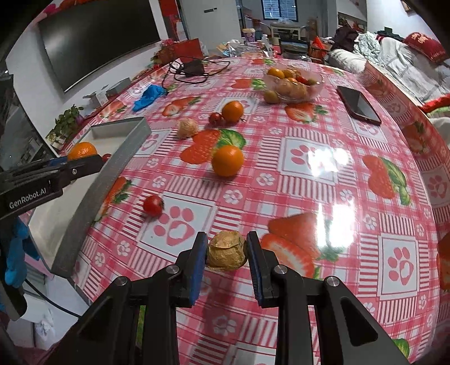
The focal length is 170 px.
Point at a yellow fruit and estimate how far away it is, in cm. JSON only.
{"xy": [274, 71], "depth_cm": 27.4}
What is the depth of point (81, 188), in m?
0.228
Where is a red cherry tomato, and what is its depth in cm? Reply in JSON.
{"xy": [153, 204], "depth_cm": 16.8}
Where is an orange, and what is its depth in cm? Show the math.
Position in the image: (227, 161)
Edge pixels: (217, 174), (238, 147)
Span in pixels = sqrt((238 - 217)^2 + (174 - 147)^2) = 34 px
Physical span ≈ 3.6 cm
Distance = focal length * physical span / span in pixels = 170 * 3.6 / 34 = 18.0 cm
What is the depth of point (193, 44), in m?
1.982
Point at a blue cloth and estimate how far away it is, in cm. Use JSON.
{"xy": [153, 91], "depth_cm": 37.0}
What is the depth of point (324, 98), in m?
0.286
